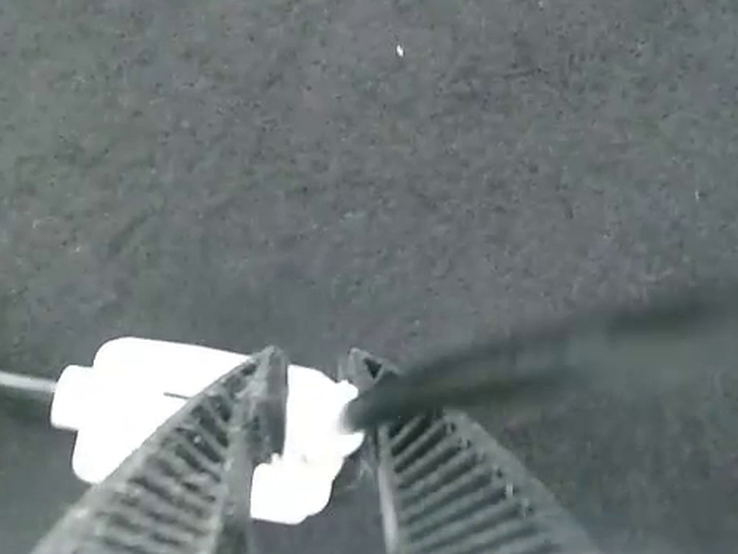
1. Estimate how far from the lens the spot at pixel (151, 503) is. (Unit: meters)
About 0.091 meters.
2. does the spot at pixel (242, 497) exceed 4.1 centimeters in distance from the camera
Yes.
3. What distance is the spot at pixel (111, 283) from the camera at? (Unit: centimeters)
About 16.9 centimeters.
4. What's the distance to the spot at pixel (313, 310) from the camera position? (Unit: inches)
About 6.7 inches.
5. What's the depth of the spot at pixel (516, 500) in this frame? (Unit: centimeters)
About 9.3 centimeters.
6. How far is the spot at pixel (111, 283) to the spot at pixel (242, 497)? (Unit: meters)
About 0.085 meters.
